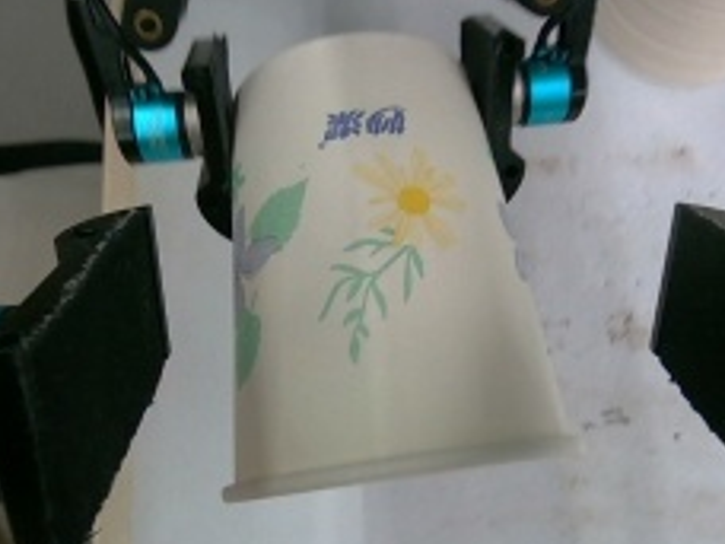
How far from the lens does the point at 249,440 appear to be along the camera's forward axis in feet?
0.323

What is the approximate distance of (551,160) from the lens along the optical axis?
10.55 inches

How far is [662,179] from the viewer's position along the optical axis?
0.265 m

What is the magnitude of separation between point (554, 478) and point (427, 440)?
0.478 feet

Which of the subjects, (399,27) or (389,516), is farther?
(399,27)

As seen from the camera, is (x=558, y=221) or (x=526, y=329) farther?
(x=558, y=221)

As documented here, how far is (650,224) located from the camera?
259mm

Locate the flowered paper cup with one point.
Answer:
(383, 268)

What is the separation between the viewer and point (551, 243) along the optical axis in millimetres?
256

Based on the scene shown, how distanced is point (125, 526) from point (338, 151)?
0.539 ft

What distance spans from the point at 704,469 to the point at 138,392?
0.200m

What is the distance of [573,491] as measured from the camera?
0.224m

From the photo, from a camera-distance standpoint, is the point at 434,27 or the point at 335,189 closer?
the point at 335,189

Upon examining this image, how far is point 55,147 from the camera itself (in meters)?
0.493

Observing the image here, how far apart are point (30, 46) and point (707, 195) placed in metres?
1.092

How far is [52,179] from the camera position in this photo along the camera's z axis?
1.411ft

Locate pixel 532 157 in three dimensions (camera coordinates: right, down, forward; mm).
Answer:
(66, -44, 268)

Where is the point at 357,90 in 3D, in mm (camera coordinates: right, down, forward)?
(-1, -31, 120)
